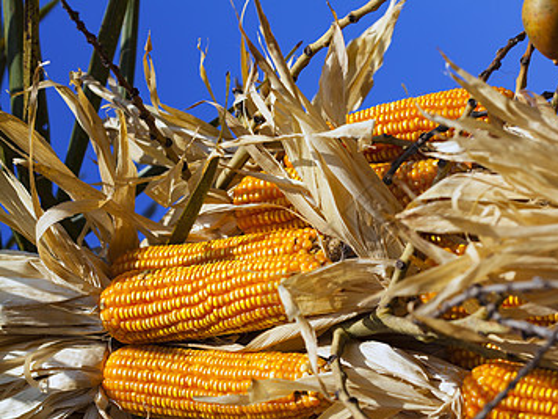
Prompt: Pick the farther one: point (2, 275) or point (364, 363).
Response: point (2, 275)

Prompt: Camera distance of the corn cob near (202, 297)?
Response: ~84.6 cm

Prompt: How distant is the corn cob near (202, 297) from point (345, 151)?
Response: ~14.4 cm

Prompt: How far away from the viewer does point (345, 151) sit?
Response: ~80.9 cm

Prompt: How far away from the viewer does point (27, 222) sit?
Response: ~95.9 cm

